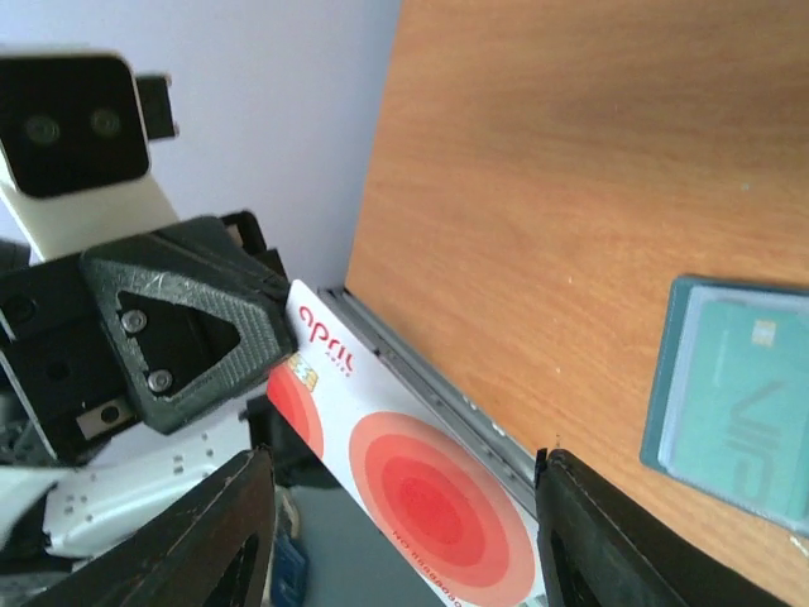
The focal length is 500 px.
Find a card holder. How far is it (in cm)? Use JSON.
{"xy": [660, 380], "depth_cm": 26.4}
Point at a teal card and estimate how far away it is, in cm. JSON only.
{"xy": [747, 392], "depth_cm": 21.9}
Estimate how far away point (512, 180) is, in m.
0.388
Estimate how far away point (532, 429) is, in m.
0.353
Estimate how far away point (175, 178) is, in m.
0.599
